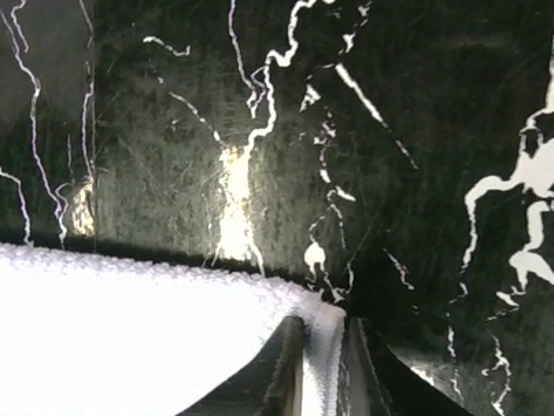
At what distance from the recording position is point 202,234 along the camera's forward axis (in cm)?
15.7

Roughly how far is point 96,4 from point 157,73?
0.02 metres

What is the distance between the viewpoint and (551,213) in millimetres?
127

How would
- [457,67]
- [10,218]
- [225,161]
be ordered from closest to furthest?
[457,67]
[225,161]
[10,218]

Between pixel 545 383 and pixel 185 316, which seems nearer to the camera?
pixel 545 383

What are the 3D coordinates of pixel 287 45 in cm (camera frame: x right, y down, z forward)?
(0.3, -4.0, 13.9)

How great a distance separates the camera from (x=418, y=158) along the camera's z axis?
5.27 inches

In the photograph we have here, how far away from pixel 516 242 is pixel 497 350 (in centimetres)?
3.1

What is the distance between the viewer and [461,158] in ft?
0.43

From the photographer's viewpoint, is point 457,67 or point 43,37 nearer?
point 457,67

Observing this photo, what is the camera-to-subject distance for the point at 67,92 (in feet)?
0.53

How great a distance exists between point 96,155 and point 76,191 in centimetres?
1.4

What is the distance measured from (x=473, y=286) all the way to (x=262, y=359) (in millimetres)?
62

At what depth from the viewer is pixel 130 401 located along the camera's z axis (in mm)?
168

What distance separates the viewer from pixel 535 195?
0.13 metres

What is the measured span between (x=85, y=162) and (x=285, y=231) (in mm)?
62

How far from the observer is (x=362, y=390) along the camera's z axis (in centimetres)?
12.2

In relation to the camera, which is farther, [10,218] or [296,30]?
[10,218]

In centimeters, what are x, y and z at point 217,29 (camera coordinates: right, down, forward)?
(-1.5, -4.5, 14.3)

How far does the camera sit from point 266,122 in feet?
0.47

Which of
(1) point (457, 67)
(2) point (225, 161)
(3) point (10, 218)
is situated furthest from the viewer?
(3) point (10, 218)

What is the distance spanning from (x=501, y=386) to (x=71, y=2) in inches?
6.14

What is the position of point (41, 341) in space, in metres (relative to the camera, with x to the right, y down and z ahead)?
(-0.074, 0.042, 0.173)
